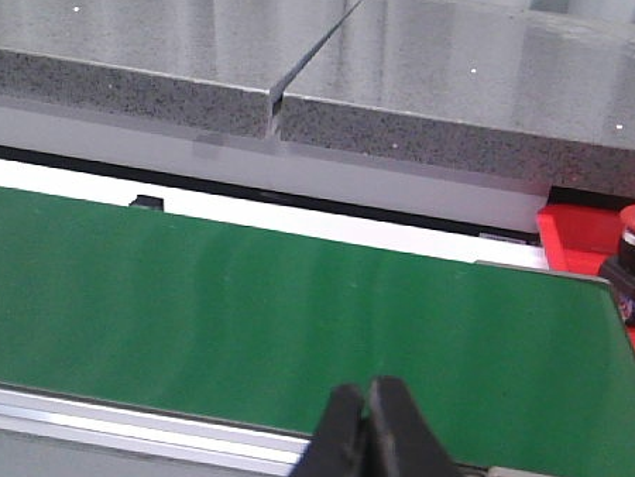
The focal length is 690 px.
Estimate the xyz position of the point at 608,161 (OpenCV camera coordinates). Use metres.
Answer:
(0.217, -0.057, 0.502)

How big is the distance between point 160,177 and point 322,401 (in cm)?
38.1

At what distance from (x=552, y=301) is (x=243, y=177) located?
0.314m

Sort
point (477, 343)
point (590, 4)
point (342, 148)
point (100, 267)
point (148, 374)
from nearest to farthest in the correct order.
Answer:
point (148, 374) < point (477, 343) < point (100, 267) < point (342, 148) < point (590, 4)

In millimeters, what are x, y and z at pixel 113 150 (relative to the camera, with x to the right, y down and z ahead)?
(-172, -75, 604)

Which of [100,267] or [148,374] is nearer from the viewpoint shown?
[148,374]

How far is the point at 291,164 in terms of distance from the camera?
573 millimetres

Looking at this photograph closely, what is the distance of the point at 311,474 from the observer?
0.275 ft

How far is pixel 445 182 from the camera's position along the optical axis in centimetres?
55.0

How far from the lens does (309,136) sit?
1.782ft

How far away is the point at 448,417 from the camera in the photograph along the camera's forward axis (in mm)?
268

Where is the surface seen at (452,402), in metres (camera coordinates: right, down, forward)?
(0.054, 0.067, 0.275)

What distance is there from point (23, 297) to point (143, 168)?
0.303 metres

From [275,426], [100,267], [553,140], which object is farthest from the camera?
[553,140]

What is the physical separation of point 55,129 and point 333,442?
57.3 cm

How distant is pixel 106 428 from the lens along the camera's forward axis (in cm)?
26.5

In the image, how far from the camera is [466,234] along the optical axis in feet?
1.857

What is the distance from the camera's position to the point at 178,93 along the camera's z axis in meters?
0.547

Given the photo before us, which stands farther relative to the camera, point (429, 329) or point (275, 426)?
point (429, 329)

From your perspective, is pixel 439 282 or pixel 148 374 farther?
pixel 439 282

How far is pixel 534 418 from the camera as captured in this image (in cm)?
27.1

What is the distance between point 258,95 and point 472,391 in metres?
0.323

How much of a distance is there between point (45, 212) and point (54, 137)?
247mm
